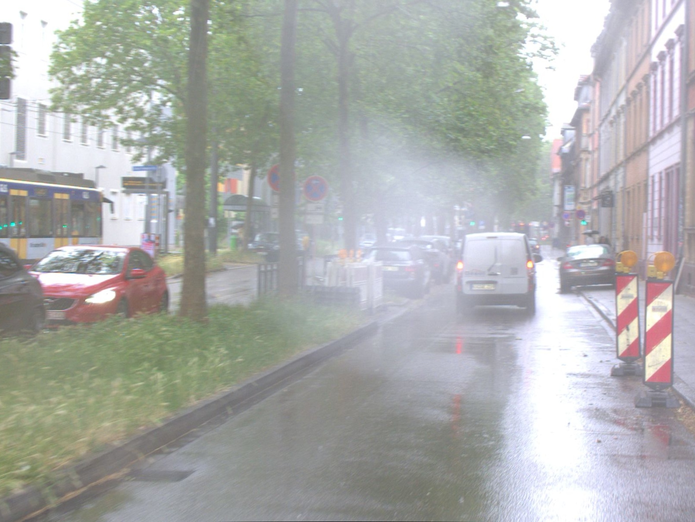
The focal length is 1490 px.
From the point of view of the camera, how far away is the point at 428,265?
3882 cm

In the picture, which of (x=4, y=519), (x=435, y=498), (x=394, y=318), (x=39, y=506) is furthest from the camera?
(x=394, y=318)

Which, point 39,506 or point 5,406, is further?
point 5,406

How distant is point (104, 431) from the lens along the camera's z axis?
10.1 metres

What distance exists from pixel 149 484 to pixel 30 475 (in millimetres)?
1479

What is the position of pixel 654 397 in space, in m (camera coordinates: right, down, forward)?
(3.08, 1.36, 14.94)

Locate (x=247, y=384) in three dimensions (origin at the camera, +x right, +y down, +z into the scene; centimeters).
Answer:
(-101, 124, 1504)

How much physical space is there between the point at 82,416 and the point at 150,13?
45.4m

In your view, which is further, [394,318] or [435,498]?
[394,318]

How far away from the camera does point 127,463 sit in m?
10.3

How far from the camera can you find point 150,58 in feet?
174

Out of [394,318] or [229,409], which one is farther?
[394,318]

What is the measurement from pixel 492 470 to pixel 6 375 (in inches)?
162

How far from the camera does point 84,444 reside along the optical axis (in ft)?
32.5

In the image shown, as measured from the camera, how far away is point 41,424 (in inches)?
387

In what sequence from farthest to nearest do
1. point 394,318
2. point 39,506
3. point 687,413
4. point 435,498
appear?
1. point 394,318
2. point 687,413
3. point 435,498
4. point 39,506

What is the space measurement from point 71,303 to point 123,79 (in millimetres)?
34154

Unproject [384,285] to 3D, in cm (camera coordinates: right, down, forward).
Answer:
(80, 52, 3248)

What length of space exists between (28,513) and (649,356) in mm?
11503

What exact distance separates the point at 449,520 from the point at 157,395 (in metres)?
4.02

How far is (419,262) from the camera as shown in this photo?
38822mm

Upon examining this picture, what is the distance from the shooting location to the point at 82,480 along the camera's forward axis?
29.9ft

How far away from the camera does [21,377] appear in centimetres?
1231
